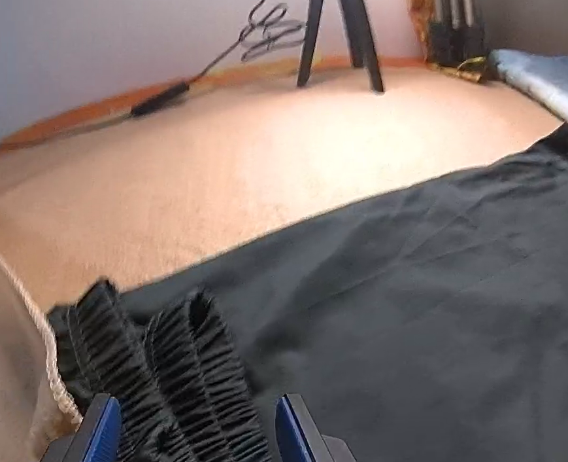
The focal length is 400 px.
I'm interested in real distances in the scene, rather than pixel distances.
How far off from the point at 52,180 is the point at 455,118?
36.0cm

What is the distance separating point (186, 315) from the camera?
0.525 feet

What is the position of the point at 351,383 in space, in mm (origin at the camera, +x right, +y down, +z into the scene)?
(28, 57, 145)

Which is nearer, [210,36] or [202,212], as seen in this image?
[202,212]

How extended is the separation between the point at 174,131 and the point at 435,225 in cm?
23.6

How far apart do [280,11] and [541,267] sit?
0.432 meters

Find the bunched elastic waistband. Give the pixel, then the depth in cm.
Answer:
[200, 421], 12.7 cm

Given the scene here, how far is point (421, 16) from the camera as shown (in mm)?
440

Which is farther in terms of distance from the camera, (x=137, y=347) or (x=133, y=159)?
(x=133, y=159)

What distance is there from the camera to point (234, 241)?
21.5cm

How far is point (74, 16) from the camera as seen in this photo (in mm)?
413

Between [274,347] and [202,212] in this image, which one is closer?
[274,347]

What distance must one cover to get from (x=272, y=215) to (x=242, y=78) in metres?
0.268

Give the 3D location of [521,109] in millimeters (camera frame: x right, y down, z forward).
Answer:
(264, -141, 371)

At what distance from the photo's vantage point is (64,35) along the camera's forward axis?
16.65 inches

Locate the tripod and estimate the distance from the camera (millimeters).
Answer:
(354, 10), 379 millimeters

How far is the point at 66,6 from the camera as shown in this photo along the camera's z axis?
0.402m

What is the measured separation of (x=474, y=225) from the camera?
0.203 m

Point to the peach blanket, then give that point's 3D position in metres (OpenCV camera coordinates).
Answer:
(239,178), at (-0.029, -0.035, 0.264)

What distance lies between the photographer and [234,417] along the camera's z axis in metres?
0.130
